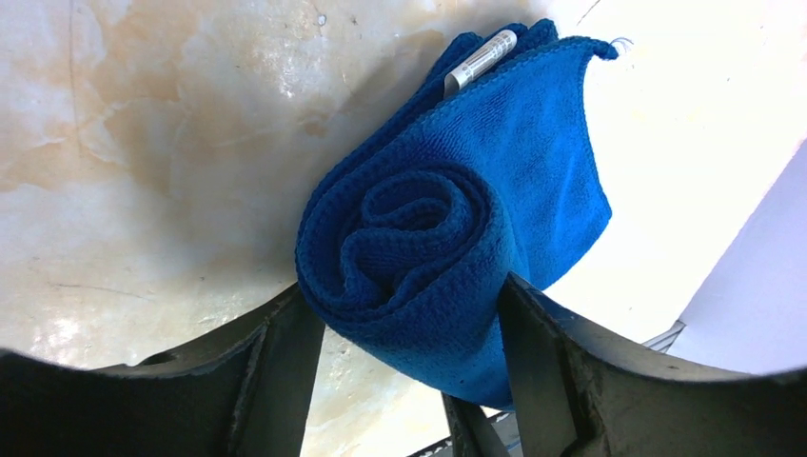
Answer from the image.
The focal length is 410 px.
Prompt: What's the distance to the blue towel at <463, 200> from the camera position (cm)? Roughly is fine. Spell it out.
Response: Twelve centimetres

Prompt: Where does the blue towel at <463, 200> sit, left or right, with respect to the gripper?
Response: Right

